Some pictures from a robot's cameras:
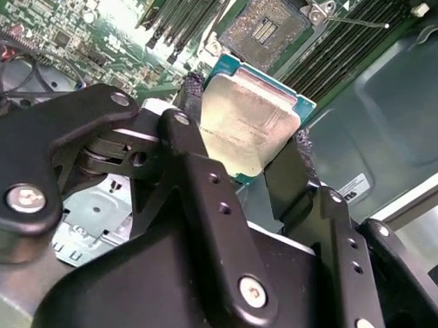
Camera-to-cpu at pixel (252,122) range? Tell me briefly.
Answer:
Looks like 14.3 centimeters.
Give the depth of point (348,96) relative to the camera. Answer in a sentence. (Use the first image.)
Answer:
The camera is 30.2 centimeters from point (348,96).
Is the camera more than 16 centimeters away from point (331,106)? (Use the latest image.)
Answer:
Yes
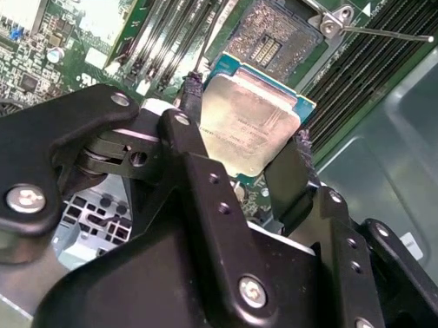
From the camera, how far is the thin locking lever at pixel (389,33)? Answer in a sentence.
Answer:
The depth is 20.3 centimeters.
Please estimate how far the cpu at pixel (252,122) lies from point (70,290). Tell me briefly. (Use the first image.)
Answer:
Just about 10.3 centimeters.
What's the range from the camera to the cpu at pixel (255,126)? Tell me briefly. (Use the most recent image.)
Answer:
Approximately 14.5 centimeters.
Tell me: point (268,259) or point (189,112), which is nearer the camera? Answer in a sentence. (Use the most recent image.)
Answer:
That would be point (268,259).
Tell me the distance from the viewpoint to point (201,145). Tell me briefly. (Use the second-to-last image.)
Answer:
About 10.3 centimeters.
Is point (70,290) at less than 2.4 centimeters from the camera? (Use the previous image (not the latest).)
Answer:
No
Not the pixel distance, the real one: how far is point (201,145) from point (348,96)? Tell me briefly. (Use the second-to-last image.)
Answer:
23.7 centimeters
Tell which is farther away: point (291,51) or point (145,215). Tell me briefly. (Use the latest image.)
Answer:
Probably point (291,51).
